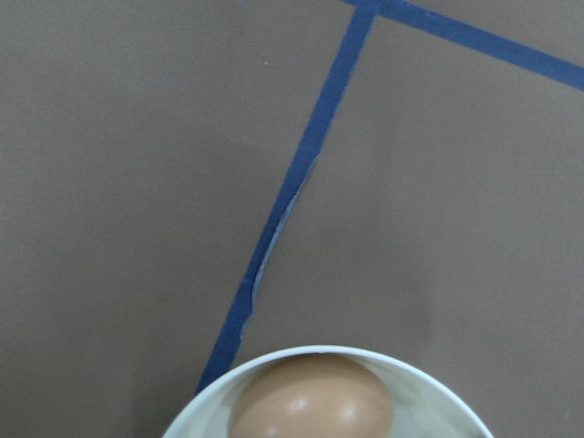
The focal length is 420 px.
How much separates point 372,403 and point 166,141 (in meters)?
0.138

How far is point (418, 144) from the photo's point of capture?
0.187m

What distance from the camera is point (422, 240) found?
0.183 m

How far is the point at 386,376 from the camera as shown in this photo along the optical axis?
163mm

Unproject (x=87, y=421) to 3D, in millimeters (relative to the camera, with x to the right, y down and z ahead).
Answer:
(-88, 85, 181)

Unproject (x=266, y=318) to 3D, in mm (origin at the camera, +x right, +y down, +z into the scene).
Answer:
(-11, 41, 182)

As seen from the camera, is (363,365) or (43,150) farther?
(43,150)

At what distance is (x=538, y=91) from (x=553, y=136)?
0.83 inches

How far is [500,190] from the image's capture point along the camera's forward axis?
18.5cm

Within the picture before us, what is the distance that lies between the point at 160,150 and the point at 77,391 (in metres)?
0.111

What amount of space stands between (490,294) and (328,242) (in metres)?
0.072

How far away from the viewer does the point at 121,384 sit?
0.182m

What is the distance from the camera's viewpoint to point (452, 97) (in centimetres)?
18.9

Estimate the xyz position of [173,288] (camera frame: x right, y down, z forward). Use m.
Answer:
(-0.052, 0.029, 0.185)

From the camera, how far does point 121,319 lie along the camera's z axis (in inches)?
7.25

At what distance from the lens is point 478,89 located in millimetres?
189

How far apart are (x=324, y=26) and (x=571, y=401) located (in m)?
0.194

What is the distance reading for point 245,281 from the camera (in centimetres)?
18.4

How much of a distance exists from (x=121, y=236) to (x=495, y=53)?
7.32 inches

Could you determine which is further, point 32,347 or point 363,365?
point 32,347
